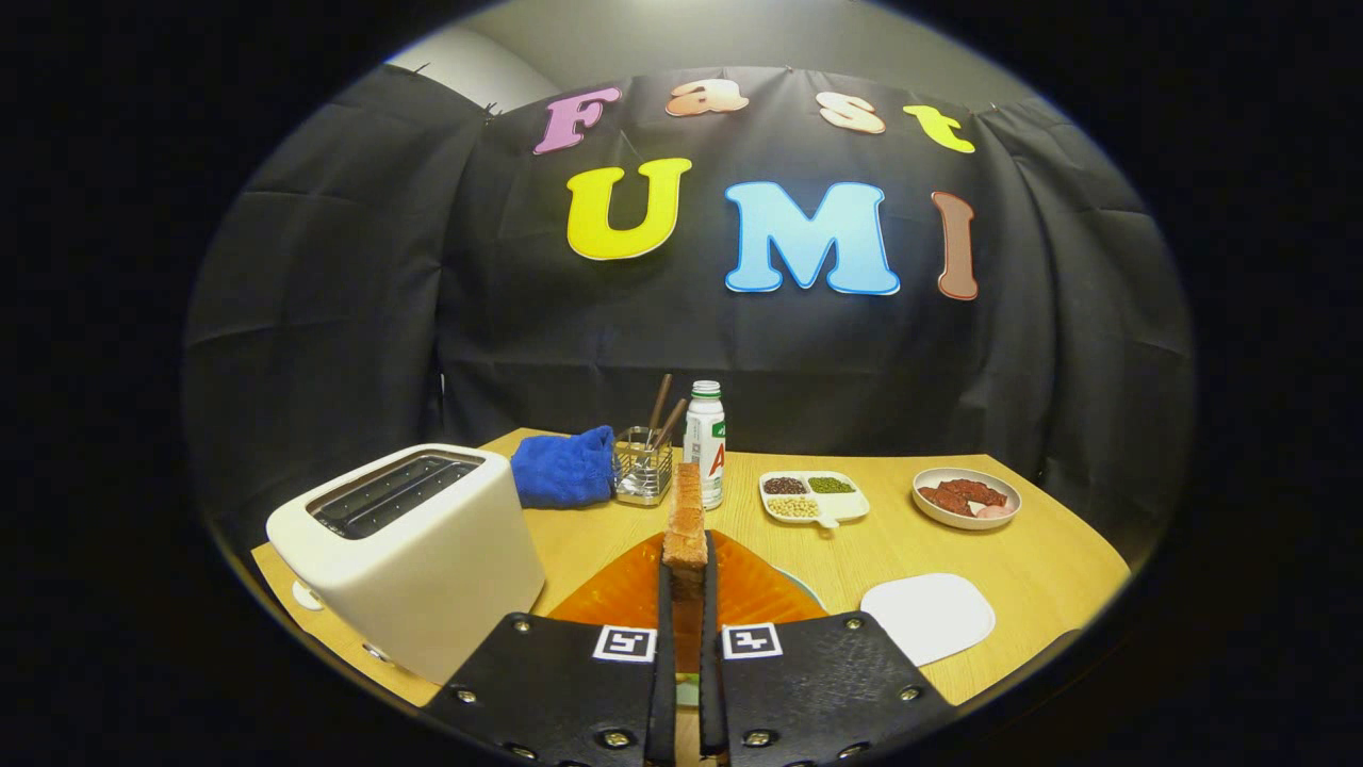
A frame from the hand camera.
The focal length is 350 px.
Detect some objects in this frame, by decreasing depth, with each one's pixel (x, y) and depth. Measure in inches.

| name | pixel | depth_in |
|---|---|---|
| yellow letter U | [590, 234] | 27.5 |
| blue letter M | [847, 217] | 23.0 |
| brown letter I | [956, 281] | 22.9 |
| metal wire basket | [641, 475] | 19.7 |
| white bottle | [705, 440] | 18.0 |
| blue cloth | [547, 471] | 17.9 |
| white divided plate | [833, 508] | 17.8 |

